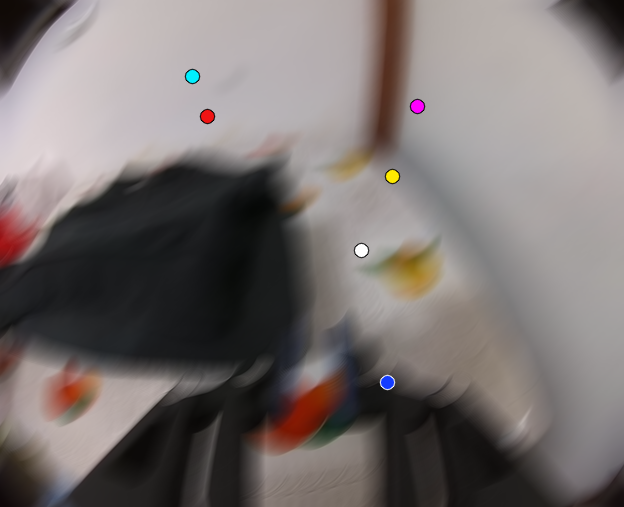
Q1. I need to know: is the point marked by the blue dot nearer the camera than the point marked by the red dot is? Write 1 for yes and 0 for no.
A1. 1

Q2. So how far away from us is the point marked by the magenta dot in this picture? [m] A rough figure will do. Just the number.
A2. 0.39

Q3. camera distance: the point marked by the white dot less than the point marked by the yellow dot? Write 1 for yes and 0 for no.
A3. 1

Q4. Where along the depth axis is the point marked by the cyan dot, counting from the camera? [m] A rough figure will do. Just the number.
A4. 0.38

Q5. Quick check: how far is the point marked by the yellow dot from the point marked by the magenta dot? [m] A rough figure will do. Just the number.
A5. 0.19

